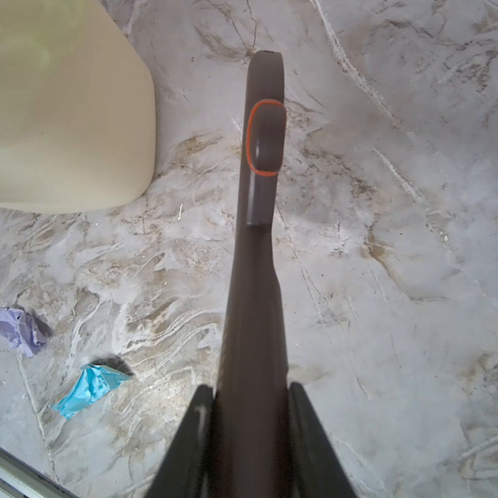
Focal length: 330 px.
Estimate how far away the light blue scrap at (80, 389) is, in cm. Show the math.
Actual size ≈ 7.7 cm
Opposite edges: (53, 408), (112, 368)
Size in the image = √((112 − 53)² + (408 − 368)²) = 71 px
Depth = focal length × actual size ÷ size in the image = 330 × 7.7 ÷ 71 = 35.8 cm
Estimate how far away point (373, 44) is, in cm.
35.7
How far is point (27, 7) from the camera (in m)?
0.187
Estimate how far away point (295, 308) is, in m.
0.331
